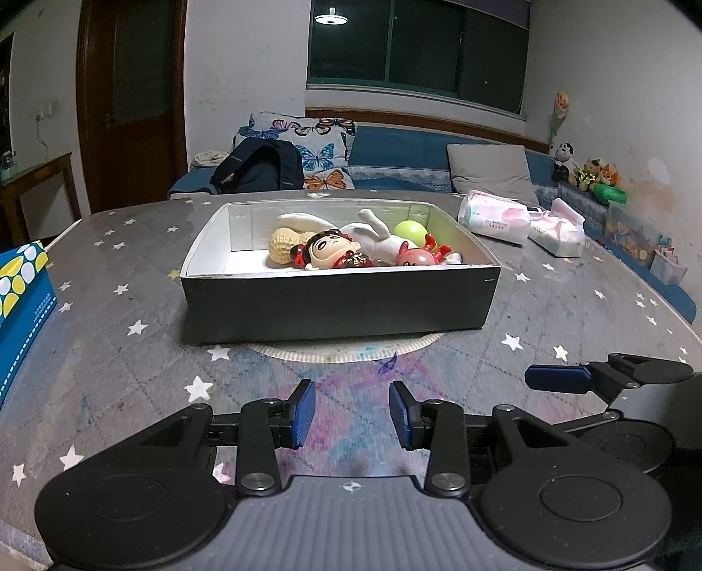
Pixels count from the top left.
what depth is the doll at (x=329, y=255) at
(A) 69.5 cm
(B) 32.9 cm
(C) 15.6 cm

B

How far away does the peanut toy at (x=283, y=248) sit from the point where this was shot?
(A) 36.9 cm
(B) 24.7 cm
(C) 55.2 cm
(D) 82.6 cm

A

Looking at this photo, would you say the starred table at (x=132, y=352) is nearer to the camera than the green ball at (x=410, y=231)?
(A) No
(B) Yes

B

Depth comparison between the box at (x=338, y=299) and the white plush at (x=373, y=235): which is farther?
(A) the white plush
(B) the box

A

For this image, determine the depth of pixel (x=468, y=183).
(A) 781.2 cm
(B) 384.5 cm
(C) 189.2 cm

C

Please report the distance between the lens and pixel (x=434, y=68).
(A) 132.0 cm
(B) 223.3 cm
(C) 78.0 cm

B

